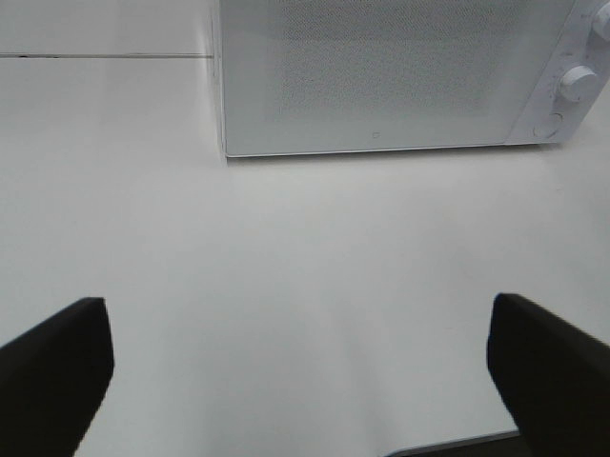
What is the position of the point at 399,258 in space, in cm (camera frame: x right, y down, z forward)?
(9.4, 4.9, 46.0)

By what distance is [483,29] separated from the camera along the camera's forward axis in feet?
1.502

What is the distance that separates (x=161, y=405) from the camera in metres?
0.346

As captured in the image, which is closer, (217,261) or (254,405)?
(254,405)

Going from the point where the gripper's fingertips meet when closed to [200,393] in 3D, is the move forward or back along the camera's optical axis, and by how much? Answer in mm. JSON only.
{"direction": "forward", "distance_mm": 234}

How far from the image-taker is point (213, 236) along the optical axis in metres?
0.457

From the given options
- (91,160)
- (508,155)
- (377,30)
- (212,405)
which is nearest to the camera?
(212,405)

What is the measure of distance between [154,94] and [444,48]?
35.8 centimetres

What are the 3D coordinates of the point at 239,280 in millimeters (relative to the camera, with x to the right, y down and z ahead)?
(-58, 66, 425)

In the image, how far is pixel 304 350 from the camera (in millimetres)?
385

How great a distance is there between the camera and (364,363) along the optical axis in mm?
382

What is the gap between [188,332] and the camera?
0.387m

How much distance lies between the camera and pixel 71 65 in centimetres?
63.2

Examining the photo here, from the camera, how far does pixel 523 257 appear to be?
1.561 ft

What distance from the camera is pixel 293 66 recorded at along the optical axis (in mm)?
446

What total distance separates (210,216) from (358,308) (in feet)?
0.571

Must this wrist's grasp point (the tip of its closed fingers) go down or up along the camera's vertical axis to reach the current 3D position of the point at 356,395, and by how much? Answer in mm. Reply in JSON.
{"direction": "down", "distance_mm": 113}

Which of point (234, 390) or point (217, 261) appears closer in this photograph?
point (234, 390)

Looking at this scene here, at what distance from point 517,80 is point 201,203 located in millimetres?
361

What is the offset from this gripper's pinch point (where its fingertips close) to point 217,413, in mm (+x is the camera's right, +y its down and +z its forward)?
(-62, 119, 225)

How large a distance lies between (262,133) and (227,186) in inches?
2.67

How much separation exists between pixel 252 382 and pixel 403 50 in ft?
1.083

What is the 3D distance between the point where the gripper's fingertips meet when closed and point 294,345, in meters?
0.279

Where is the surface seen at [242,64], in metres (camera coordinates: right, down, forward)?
(-0.055, -0.131, 0.431)

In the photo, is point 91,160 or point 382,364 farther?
point 91,160

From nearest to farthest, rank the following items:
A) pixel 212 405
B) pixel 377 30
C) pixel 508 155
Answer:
pixel 212 405 → pixel 377 30 → pixel 508 155

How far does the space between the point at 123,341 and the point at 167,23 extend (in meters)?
0.534
